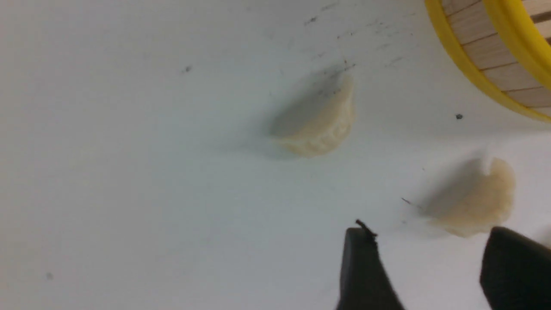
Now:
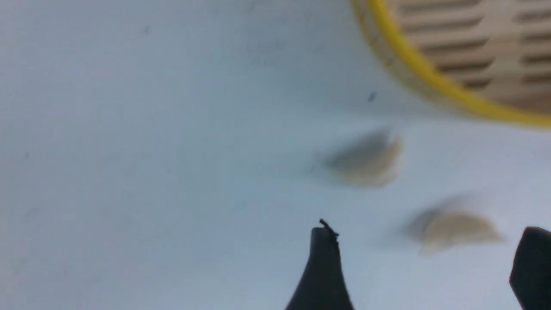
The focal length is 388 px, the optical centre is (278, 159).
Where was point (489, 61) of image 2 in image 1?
out of view
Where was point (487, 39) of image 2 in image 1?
out of view
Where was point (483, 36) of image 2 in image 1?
out of view
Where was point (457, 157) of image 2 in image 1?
out of view
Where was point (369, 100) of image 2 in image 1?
[457, 120]
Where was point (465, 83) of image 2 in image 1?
out of view
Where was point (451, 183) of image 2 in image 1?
out of view
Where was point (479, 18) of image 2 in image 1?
out of view
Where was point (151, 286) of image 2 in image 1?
out of view
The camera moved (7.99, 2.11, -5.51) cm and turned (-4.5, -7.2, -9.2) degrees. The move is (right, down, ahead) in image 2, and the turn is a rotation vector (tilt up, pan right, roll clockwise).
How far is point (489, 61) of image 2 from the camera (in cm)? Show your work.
Same point in image 1: out of view, so can't triangulate
Estimated depth ≈ 24.6 cm
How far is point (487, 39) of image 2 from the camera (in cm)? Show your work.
Same point in image 1: out of view, so can't triangulate
Estimated depth ≈ 24.4 cm
